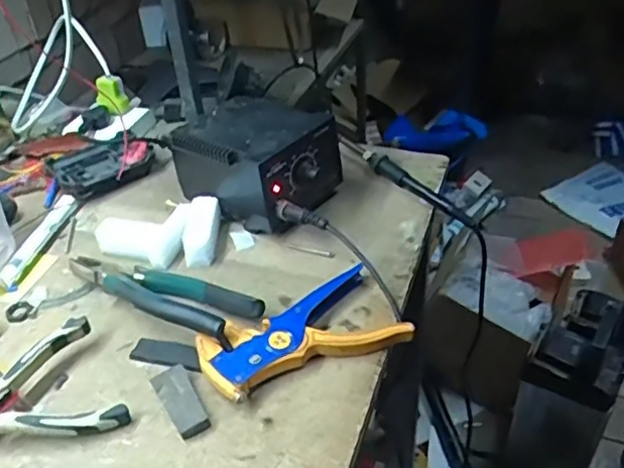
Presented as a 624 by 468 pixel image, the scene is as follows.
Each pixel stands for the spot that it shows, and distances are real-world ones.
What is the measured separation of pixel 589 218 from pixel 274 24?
3.659 feet

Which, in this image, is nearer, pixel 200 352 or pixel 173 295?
pixel 200 352

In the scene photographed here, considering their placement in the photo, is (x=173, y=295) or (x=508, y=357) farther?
(x=508, y=357)

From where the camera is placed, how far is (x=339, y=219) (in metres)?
0.64

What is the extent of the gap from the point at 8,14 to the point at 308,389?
0.93 meters

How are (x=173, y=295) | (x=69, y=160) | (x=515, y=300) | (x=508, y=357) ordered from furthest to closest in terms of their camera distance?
(x=515, y=300) → (x=508, y=357) → (x=69, y=160) → (x=173, y=295)

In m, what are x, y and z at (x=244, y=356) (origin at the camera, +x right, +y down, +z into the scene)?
(-0.053, 0.095, 0.482)

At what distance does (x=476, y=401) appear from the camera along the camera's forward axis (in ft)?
4.16

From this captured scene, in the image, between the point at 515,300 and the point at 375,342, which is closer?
the point at 375,342

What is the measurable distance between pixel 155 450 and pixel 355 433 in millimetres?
144

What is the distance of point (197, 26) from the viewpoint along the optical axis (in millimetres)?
1285

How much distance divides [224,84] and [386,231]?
1.581 feet

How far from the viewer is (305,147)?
61.3cm

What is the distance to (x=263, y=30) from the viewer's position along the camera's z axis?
129.4 cm

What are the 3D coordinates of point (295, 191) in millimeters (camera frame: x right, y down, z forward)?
(-16, -43, 622)

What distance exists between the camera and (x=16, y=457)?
450 millimetres

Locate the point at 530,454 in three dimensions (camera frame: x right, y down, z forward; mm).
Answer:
(415, 418, 1176)

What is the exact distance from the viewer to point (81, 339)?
52.5cm

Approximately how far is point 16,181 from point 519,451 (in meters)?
0.99

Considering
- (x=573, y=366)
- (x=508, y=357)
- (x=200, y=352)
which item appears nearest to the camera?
(x=200, y=352)

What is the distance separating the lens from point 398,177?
68.1 centimetres

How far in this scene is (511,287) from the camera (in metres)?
1.30

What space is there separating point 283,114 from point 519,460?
88.6cm
